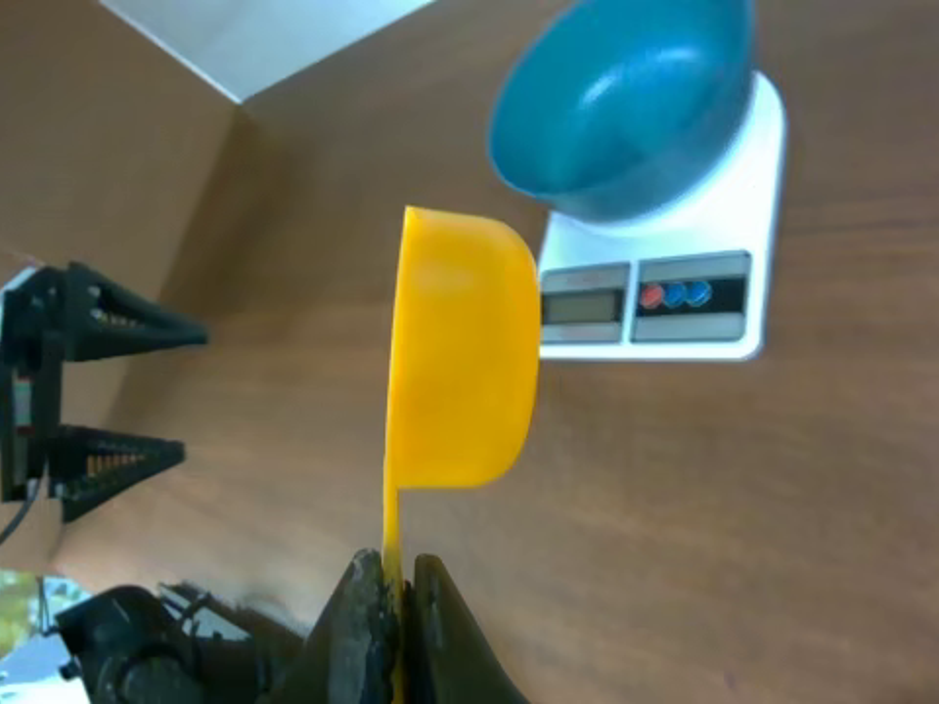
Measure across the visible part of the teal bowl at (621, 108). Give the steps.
True size ≈ 16.5 cm
Opposite edges: (495, 111), (746, 111)
Apparent size = 746 − 495 = 251 px
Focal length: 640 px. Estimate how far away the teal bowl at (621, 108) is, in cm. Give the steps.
Depth = focal length × true size / apparent size = 640 × 16.5 / 251 = 42.1 cm
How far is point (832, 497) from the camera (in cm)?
31.3
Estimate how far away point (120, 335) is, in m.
0.319
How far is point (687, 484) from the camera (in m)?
0.363
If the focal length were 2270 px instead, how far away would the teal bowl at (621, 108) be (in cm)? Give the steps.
Depth = focal length × true size / apparent size = 2270 × 16.5 / 251 = 149.2 cm
